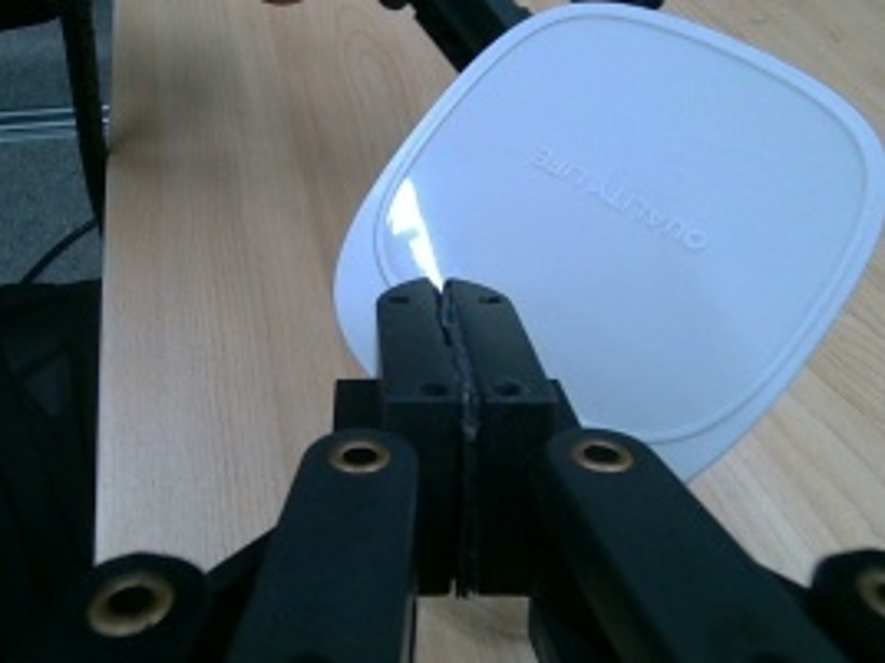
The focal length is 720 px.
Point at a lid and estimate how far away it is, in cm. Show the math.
Pixel: (635, 179)
Edge pixels: (399, 152), (844, 302)
Span in pixels = √((844 − 399)² + (302 − 152)²) = 470 px
True span ≈ 9.2 cm
Distance = focal length × true span / span in pixels = 720 × 9.2 / 470 = 14.1 cm
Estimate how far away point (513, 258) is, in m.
0.146
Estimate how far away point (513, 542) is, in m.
0.080
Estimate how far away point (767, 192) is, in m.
0.145
